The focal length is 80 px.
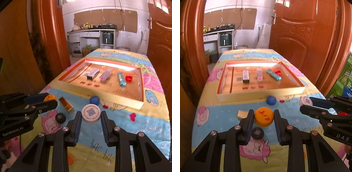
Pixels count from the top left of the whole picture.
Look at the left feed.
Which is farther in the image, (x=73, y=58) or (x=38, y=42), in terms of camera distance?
(x=73, y=58)

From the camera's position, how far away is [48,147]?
60 millimetres

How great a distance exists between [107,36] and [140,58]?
4.698 ft

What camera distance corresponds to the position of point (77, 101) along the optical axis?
251mm

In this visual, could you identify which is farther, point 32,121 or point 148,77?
point 148,77

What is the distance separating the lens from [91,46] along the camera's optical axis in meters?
1.91

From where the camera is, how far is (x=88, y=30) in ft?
5.00

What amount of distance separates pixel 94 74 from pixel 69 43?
230.0 centimetres

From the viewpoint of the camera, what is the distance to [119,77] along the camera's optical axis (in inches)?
11.72

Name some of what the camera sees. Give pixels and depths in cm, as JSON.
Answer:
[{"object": "white cap", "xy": [91, 115], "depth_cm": 11.3}, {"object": "orange cap", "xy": [70, 159], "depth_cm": 11.3}]

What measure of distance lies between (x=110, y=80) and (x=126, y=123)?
182mm

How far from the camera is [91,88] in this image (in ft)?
0.88

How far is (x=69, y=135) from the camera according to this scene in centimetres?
7.1

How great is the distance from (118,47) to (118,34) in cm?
38.4

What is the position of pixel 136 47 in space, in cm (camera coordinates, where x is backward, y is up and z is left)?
(-165.3, 103.3, -129.0)

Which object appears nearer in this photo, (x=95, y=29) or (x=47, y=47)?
(x=47, y=47)

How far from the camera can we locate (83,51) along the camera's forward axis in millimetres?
1974

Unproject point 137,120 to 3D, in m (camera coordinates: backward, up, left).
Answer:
(-0.169, -0.089, -0.136)
